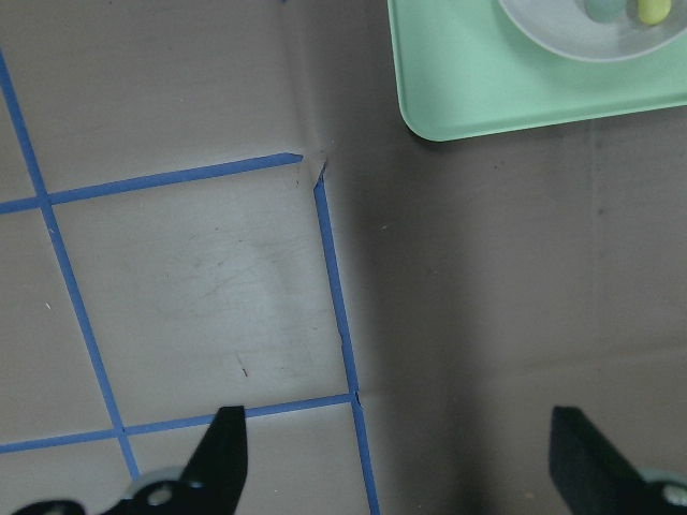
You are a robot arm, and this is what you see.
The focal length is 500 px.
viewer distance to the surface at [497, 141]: 43.0 cm
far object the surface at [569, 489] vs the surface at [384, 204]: the surface at [384, 204]
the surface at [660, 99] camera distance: 42.2 cm
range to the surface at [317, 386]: 49.4 cm
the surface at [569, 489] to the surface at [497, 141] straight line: 35.3 cm
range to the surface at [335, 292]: 46.6 cm
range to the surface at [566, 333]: 48.3 cm
